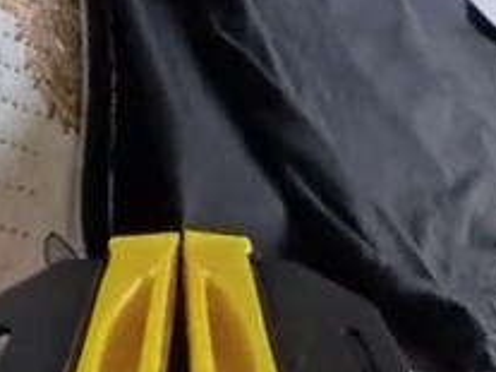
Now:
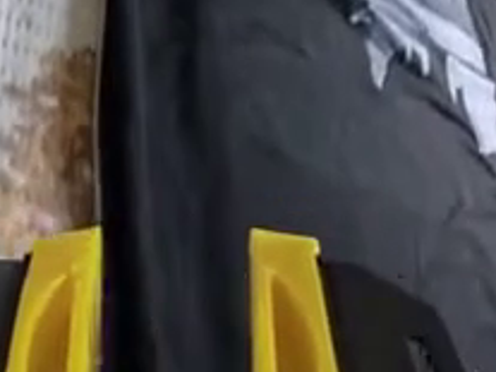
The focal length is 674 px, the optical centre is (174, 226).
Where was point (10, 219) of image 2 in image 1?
out of view
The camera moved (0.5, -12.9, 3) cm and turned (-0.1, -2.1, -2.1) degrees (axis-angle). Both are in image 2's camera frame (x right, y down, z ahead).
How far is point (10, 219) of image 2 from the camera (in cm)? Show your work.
Match in image 1: out of view, so can't triangulate
Depth ≈ 31.3 cm
